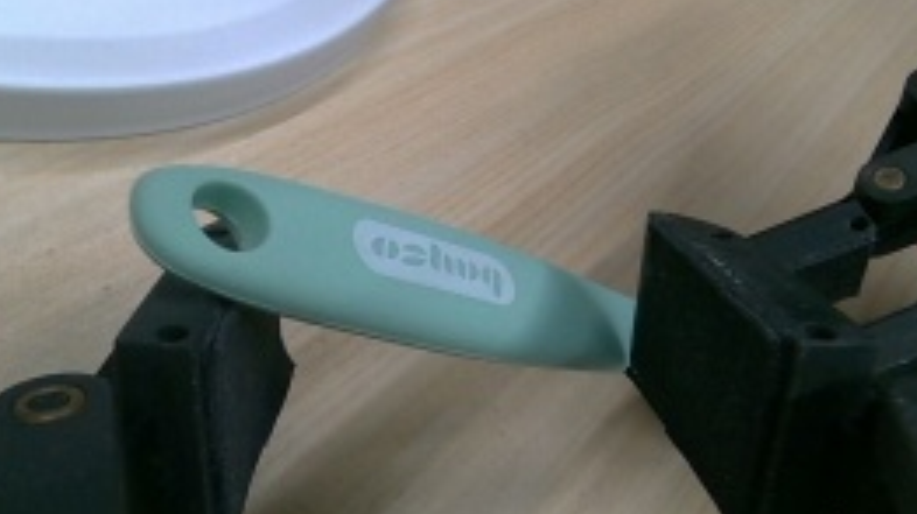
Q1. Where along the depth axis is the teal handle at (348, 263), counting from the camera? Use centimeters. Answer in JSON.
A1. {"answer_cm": 8.2}

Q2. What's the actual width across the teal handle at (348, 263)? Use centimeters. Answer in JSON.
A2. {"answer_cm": 1.5}

